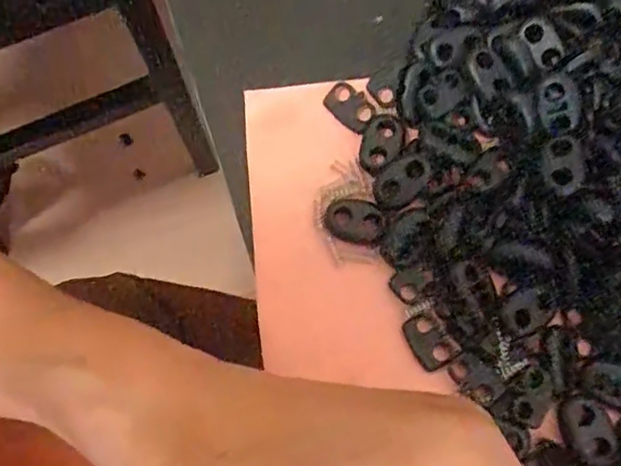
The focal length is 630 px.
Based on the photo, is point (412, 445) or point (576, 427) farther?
point (576, 427)

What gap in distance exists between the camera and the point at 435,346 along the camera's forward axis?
0.661 feet

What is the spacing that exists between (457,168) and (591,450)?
97mm

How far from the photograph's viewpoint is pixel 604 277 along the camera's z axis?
0.194m

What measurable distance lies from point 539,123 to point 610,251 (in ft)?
0.155

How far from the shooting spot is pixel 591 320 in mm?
194

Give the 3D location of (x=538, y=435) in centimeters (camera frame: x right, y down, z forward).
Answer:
(7.0, 6.2, 19.2)

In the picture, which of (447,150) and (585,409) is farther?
(447,150)

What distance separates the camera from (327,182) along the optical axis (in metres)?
0.218

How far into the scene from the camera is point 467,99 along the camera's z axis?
213mm

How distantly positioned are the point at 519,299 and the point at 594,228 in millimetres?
32

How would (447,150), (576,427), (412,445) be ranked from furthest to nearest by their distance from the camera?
(447,150) → (576,427) → (412,445)

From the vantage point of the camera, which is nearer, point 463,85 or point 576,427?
point 576,427

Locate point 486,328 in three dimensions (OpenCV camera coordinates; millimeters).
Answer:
(56, 31, 200)

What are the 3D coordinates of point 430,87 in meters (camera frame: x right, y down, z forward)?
(0.042, -0.050, 0.216)

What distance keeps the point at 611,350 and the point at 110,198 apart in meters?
0.173

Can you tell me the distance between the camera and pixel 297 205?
0.215m

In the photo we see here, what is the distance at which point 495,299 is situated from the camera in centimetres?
20.1

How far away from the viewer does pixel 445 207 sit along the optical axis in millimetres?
210

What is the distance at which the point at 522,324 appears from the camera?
19.8 cm

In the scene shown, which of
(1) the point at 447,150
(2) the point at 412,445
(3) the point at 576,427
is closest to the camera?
(2) the point at 412,445

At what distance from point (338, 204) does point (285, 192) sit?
0.061ft

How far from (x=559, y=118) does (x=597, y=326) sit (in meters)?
0.068
